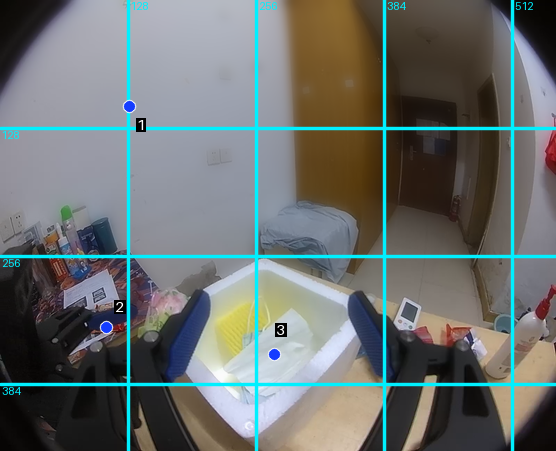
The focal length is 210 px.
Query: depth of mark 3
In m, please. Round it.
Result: 0.23 m
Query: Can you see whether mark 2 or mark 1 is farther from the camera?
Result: mark 1
